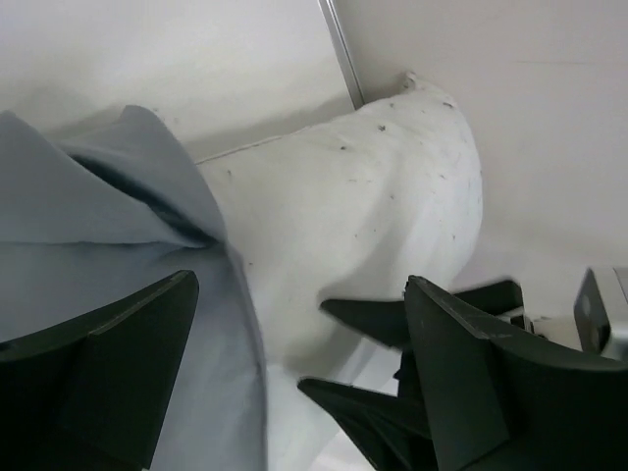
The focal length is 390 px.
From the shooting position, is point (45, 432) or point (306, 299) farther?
point (306, 299)

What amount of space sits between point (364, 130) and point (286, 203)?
0.149m

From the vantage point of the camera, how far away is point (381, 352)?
0.346 metres

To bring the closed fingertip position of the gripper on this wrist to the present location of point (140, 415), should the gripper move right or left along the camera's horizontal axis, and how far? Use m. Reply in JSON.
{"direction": "left", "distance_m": 0.041}

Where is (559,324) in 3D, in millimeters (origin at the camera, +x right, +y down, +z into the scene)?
(141, 49, 219)

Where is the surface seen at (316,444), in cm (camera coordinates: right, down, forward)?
(0.2, 16.4, 30.5)

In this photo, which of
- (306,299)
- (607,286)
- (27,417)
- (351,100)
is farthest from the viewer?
(351,100)

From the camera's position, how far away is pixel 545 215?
2.062 feet

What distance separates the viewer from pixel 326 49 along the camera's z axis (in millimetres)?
528

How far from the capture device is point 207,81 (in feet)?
1.279

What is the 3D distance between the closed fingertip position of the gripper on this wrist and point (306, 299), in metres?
0.116

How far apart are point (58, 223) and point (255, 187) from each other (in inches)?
4.72

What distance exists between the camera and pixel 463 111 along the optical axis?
1.935 ft

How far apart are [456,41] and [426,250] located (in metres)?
0.328

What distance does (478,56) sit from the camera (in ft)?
1.732

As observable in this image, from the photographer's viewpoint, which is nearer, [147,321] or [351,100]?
[147,321]

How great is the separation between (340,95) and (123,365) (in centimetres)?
52.8

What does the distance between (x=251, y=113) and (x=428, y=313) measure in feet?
1.221

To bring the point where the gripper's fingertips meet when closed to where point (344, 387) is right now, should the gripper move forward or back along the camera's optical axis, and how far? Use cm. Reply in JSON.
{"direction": "forward", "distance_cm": 7.1}

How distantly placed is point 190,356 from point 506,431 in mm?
163

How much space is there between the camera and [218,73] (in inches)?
15.72

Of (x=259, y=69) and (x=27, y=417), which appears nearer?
(x=27, y=417)

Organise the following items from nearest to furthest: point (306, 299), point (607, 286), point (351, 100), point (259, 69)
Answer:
point (607, 286), point (306, 299), point (259, 69), point (351, 100)

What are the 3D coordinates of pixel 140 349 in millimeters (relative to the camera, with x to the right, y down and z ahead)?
(-47, 30, 104)

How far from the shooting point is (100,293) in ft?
0.628

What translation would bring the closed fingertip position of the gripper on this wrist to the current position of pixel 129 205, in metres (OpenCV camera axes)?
(-0.089, -0.034, 0.048)

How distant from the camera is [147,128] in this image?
25.6cm
